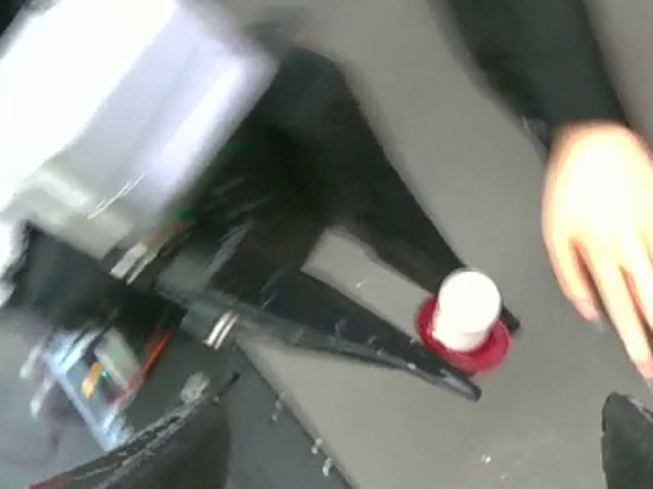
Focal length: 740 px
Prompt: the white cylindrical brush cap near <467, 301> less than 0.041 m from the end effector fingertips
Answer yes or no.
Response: no

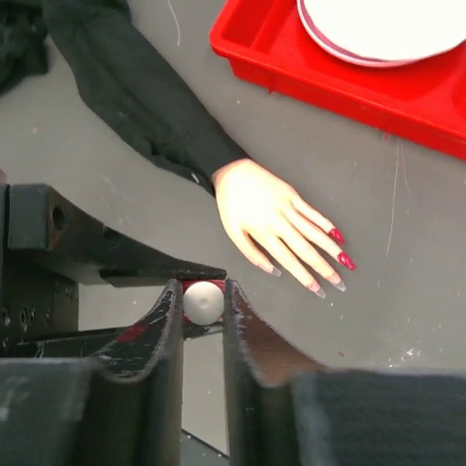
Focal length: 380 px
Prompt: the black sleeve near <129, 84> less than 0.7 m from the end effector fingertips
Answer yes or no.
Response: yes

